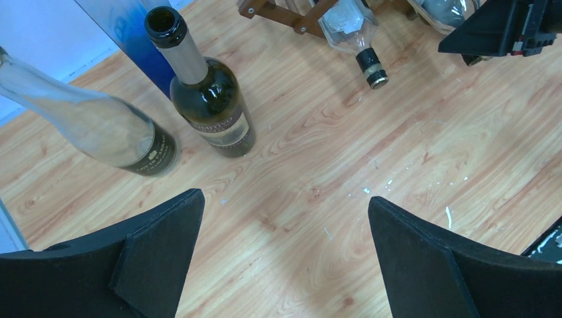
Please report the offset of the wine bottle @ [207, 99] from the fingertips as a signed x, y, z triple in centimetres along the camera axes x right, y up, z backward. (-7.8, 8.1, -13.7)
